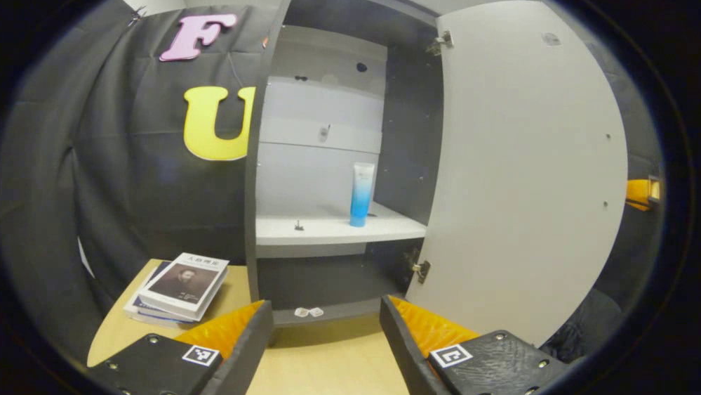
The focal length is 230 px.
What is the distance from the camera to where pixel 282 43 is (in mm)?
516

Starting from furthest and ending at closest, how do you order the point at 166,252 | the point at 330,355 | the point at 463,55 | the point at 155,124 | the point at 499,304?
the point at 166,252, the point at 155,124, the point at 330,355, the point at 463,55, the point at 499,304

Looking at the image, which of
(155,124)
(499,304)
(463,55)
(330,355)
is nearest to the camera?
(499,304)

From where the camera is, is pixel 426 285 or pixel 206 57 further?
pixel 206 57

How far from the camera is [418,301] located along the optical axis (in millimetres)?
482

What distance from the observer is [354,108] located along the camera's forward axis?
65.9cm

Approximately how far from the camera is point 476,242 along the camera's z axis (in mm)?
362

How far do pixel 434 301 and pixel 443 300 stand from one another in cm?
3.0

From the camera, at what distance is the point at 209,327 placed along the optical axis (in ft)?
0.295

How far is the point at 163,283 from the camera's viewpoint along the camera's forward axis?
39.3 centimetres

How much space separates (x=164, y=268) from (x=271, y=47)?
0.748m

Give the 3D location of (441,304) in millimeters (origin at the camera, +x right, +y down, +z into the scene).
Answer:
(207, 265, 416)

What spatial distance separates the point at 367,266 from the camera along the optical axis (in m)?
0.685

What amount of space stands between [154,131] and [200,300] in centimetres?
69.8

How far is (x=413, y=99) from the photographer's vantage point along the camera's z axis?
1.808 feet

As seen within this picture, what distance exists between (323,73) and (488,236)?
65.6 centimetres

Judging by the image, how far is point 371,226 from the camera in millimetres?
485

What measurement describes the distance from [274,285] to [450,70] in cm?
72.3

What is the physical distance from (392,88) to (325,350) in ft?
2.925

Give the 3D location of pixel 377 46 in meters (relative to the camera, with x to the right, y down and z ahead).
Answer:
(0.117, -0.614, 0.634)

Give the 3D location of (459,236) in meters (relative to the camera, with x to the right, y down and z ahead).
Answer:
(0.219, 0.086, 0.405)

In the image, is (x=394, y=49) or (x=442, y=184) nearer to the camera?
(x=442, y=184)
